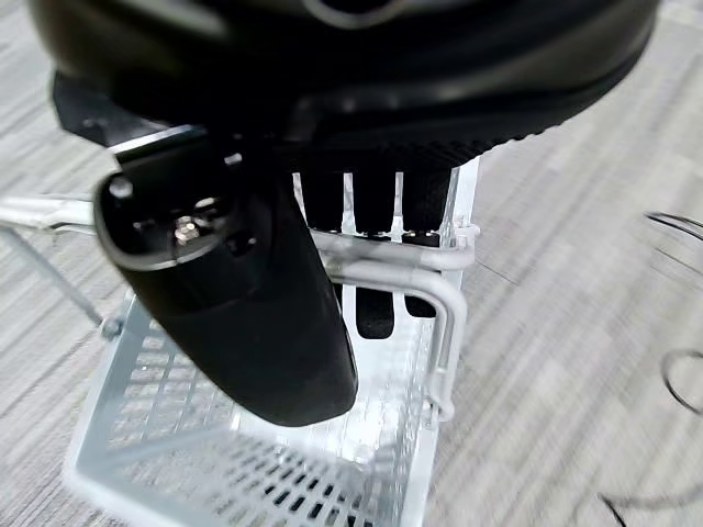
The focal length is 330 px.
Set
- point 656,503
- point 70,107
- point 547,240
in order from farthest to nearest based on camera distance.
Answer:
point 547,240 → point 656,503 → point 70,107

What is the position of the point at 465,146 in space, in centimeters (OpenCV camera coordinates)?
(2.3, -2.5, 6.6)

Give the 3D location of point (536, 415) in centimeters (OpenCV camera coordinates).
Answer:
(32.4, 24.5, 57.1)

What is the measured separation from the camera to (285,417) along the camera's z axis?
0.095m

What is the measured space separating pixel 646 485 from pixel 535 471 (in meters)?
0.168

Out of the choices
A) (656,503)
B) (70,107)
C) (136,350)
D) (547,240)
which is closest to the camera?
(70,107)

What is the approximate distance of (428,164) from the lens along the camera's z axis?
0.074 meters

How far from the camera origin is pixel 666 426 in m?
0.540

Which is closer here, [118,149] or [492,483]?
[118,149]

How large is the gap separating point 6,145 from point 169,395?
125.8 centimetres

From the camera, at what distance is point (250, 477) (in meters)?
0.343

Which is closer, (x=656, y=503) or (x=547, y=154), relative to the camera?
(x=656, y=503)

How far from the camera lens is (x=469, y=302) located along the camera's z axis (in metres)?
0.662

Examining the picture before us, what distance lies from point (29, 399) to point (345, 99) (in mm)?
972

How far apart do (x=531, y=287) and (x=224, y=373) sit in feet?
2.302

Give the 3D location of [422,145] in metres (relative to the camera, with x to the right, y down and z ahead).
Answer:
(0.014, -0.025, 0.064)

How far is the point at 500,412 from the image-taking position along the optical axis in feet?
1.899

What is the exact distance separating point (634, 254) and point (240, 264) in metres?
0.843

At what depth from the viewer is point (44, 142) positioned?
101.5cm

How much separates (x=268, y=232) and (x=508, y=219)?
30.32 inches

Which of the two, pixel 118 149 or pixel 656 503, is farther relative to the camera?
pixel 656 503

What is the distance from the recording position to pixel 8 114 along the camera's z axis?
3.617 feet

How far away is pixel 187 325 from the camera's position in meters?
0.062
